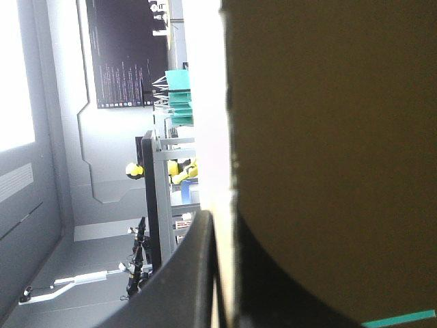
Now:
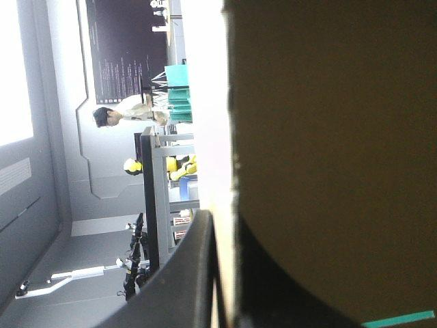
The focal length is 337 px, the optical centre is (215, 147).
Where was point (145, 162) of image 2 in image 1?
[147, 166]
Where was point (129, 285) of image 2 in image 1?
[132, 289]
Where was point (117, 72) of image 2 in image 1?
[118, 76]
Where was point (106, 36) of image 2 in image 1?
[106, 41]
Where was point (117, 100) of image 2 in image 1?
[118, 104]
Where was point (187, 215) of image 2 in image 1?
[189, 219]
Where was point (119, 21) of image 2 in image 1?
[119, 26]
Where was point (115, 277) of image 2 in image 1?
[118, 282]
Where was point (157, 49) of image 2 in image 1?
[157, 53]
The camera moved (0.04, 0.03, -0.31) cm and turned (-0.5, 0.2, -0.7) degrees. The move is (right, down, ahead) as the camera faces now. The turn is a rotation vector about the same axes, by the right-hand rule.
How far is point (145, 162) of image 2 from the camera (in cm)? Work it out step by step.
Same point in image 1: (147, 166)
Lens distortion: small
Without the rotation = (147, 166) rotated by (0.5, -0.2, 0.7) degrees = (146, 162)
Shift in x = 146 - 145 = 1 px, too small to triangulate
Depth: about 151.9 cm
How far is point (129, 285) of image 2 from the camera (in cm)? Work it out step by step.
Same point in image 1: (132, 289)
Lens distortion: small
Without the rotation = (132, 289) rotated by (0.5, -0.2, 0.7) degrees = (129, 285)
Shift in x = 129 - 129 = 0 px, too small to triangulate
Depth: about 170.9 cm
